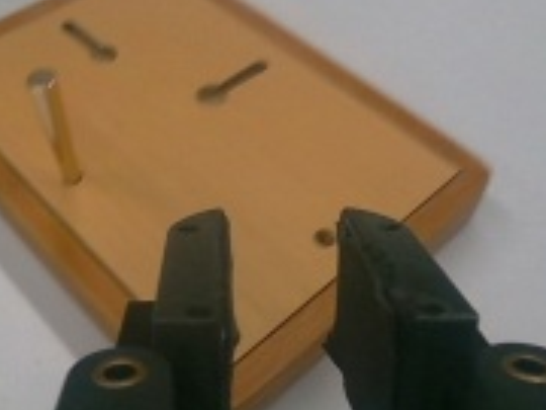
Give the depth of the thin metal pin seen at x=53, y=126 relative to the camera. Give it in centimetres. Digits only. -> 18.1
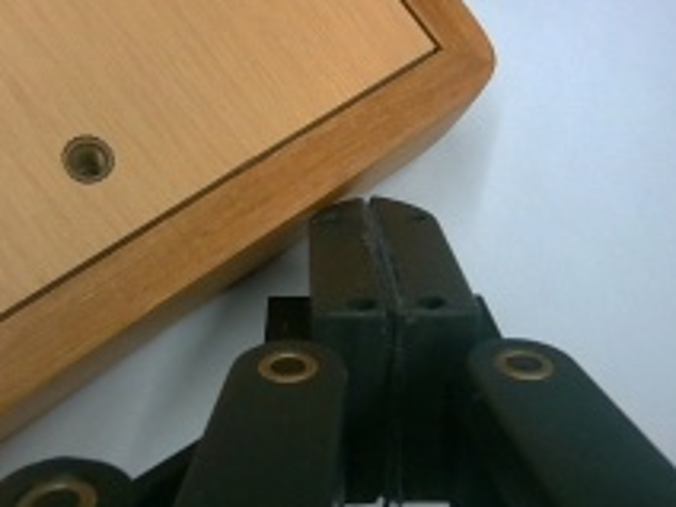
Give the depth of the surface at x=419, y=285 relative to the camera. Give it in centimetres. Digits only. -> 8.4
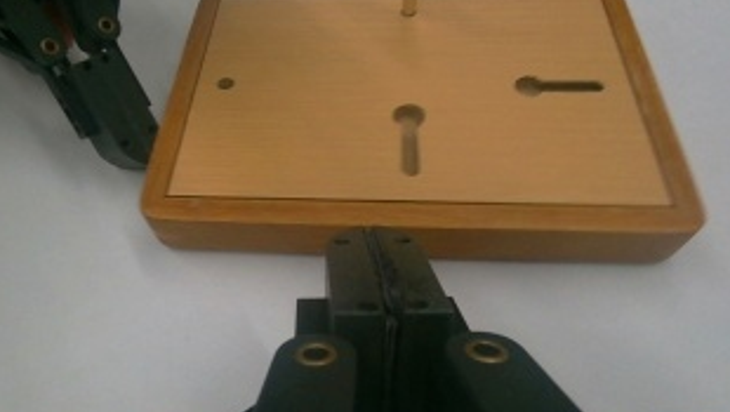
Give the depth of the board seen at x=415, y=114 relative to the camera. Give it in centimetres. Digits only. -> 18.4
